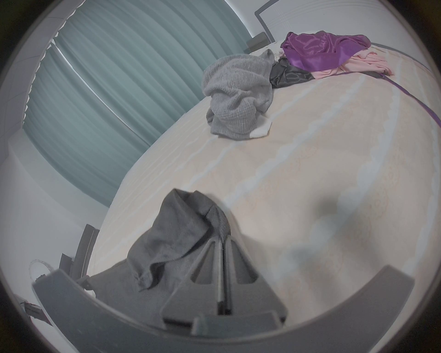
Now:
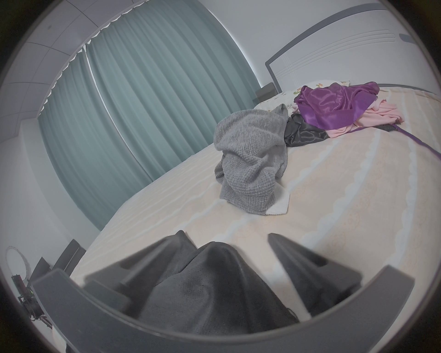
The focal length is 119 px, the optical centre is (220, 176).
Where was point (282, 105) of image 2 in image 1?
[269, 51]
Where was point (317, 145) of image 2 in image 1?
[301, 85]
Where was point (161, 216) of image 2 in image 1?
[163, 167]
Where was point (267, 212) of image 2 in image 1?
[251, 135]
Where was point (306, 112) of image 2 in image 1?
[292, 56]
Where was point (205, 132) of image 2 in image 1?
[197, 91]
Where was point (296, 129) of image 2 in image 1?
[282, 72]
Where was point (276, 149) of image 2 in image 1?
[261, 88]
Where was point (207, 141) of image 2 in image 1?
[199, 98]
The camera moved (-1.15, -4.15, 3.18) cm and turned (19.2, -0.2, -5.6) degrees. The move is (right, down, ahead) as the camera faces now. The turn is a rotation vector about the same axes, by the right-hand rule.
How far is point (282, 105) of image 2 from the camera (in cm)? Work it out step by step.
Same point in image 1: (269, 51)
Lens distortion: too large to triangulate
Depth ≈ 27.7 cm
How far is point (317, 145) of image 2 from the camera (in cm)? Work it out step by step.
Same point in image 1: (301, 85)
Lens distortion: too large to triangulate
Depth ≈ 19.7 cm
